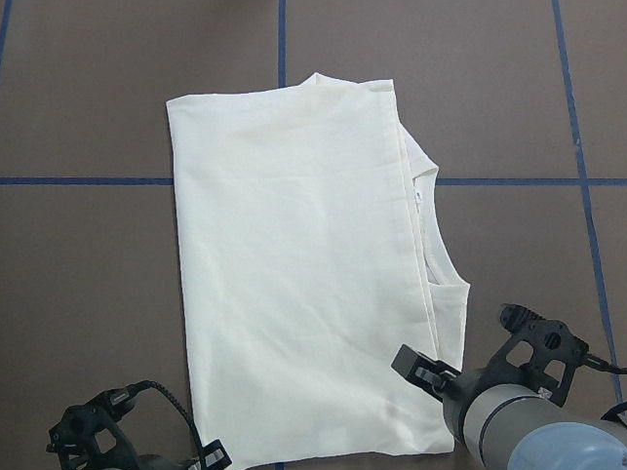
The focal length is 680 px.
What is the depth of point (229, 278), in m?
0.839
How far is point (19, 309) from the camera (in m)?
0.832
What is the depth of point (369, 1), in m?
1.005
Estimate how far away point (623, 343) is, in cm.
82.4
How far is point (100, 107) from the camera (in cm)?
93.4
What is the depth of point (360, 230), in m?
0.870
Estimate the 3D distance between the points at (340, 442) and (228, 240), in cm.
28.2
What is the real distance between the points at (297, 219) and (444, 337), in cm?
23.3
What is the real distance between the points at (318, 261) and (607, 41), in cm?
54.2
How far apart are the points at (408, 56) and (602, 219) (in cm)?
34.9
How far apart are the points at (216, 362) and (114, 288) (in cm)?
16.6
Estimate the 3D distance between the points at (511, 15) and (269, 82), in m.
0.372
